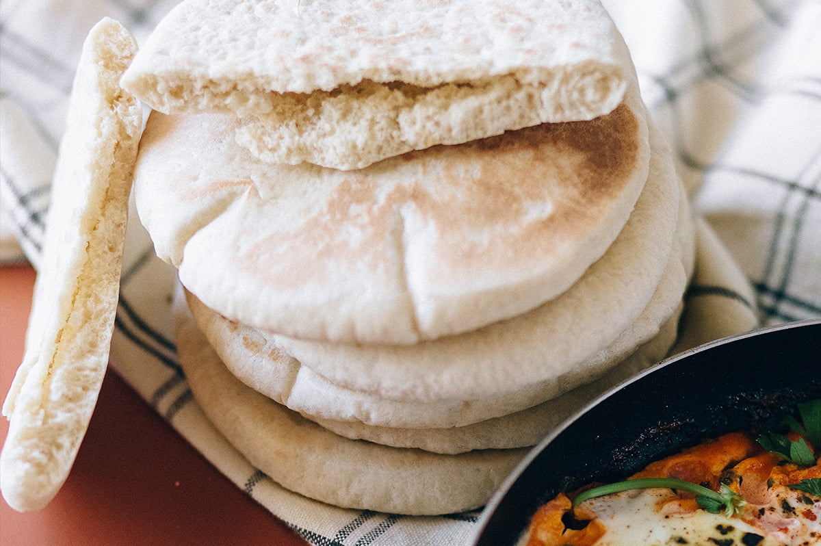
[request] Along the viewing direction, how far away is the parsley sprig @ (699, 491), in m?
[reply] 0.305
